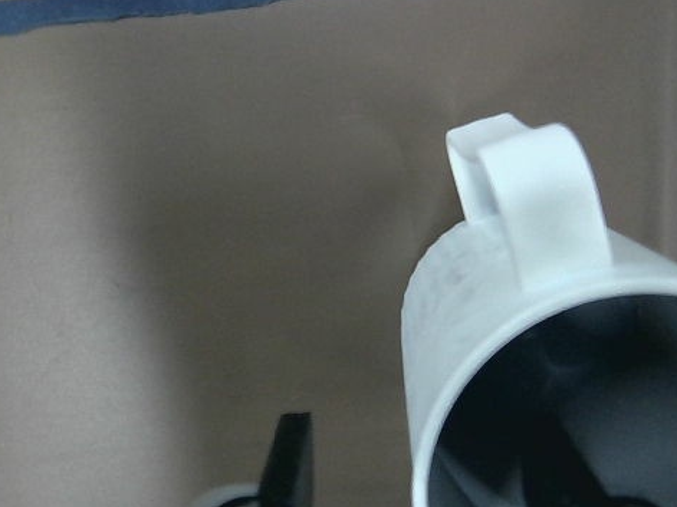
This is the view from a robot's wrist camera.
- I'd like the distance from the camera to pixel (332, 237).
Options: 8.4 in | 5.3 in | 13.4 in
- 8.4 in
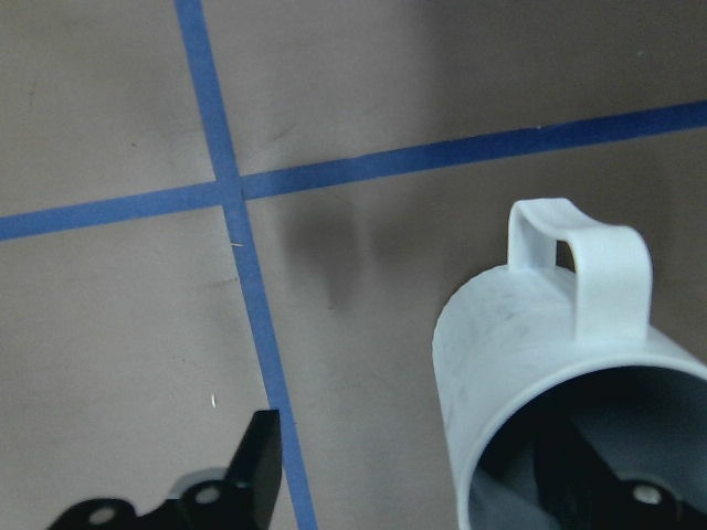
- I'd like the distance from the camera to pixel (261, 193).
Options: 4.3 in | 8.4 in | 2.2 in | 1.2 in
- 8.4 in
